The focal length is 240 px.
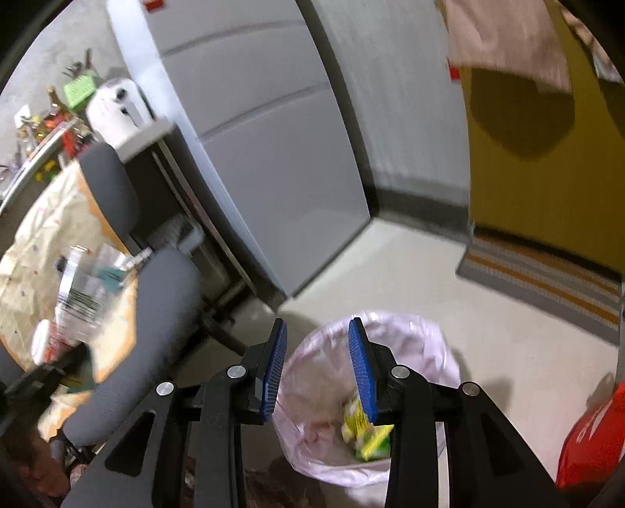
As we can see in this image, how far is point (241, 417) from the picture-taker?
0.063 m

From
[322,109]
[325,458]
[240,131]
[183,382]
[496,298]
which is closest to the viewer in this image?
[325,458]

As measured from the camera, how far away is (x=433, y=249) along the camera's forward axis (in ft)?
2.676

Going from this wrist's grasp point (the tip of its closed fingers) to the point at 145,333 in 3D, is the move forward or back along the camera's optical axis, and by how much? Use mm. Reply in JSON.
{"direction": "forward", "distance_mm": 121}

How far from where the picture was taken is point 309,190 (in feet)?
2.486

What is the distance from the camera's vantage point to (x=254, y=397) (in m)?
0.068

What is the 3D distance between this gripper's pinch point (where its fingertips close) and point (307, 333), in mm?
648

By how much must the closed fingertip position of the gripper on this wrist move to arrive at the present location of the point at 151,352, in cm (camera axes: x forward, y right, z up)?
(9.8, -19.7, -6.6)

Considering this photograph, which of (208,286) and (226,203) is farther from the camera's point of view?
(208,286)

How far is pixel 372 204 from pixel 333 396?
886 mm

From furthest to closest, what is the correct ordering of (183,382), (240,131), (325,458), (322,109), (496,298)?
(183,382)
(322,109)
(496,298)
(240,131)
(325,458)

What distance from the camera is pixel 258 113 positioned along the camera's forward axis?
546 millimetres

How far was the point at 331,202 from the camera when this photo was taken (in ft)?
2.762

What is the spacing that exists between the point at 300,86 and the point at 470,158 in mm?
555

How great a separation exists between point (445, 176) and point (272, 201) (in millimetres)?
598

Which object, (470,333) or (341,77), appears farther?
(341,77)

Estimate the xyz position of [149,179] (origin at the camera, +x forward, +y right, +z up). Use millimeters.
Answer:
(819, -720, 377)

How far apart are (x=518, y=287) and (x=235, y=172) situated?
910 millimetres

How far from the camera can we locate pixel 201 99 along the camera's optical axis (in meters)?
0.432

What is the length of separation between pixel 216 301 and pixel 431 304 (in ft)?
2.477

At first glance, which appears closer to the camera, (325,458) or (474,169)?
(325,458)

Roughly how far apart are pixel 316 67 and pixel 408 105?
1.082 feet

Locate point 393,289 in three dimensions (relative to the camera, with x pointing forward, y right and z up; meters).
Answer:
(0.758, 0.258, -0.075)

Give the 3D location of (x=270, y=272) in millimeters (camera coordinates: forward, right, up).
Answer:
(790, -147, -20)

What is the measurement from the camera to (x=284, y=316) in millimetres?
833

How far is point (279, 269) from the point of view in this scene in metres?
0.784

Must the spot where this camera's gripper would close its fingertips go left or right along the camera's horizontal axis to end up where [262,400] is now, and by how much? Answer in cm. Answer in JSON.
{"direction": "left", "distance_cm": 1.8}
